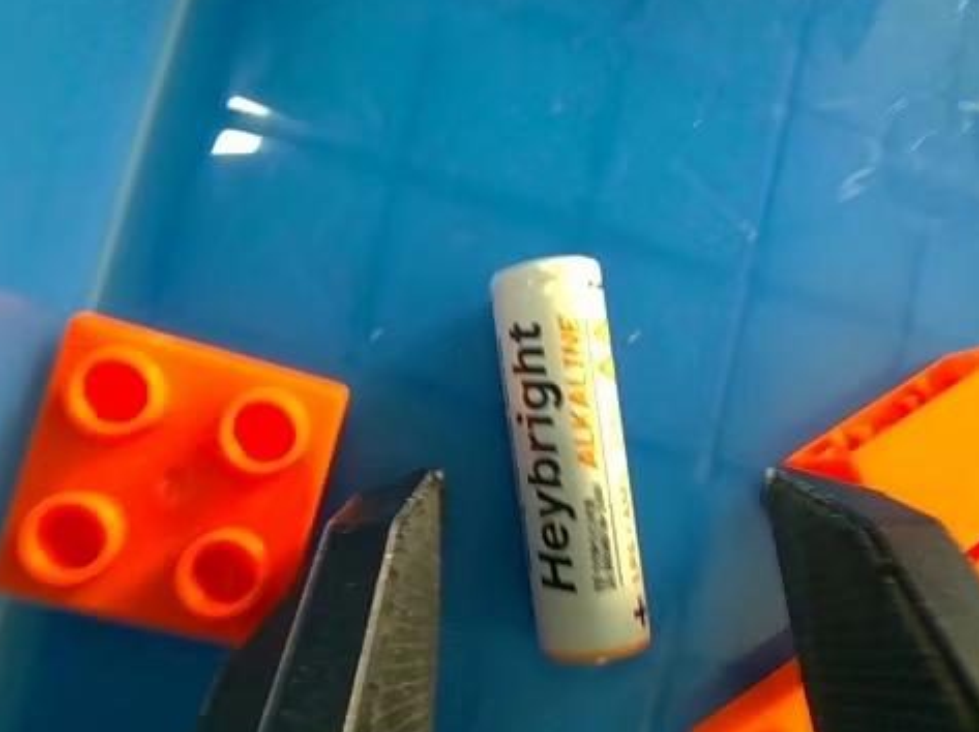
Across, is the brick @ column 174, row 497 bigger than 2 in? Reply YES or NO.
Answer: NO
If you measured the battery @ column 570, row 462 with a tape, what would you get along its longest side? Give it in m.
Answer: 0.050 m
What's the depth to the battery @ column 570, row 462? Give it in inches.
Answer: 4.0 in
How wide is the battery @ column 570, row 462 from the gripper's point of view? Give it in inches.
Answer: 0.6 in
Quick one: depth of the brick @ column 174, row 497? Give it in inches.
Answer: 3.5 in
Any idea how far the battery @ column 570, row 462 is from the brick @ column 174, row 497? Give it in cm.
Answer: 4.6 cm
